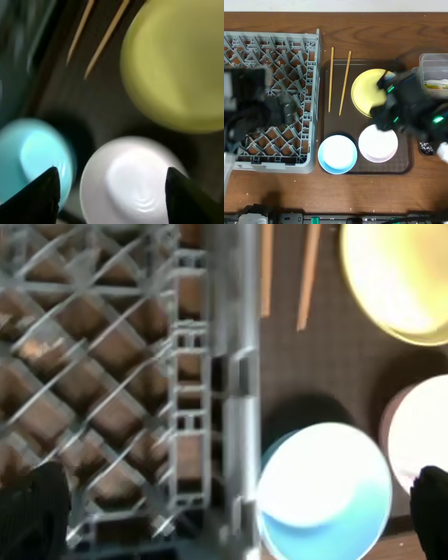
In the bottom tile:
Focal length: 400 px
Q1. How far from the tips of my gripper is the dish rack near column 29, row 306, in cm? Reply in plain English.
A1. From the fingertips, the distance to the dish rack near column 29, row 306 comes to 26.6 cm.

